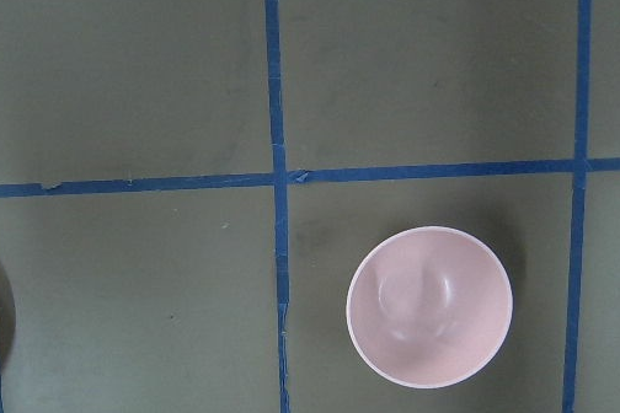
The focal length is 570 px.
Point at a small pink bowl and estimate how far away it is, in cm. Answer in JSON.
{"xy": [429, 301], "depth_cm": 45.6}
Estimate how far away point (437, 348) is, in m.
0.448
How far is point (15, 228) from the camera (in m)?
0.451
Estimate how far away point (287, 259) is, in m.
0.455
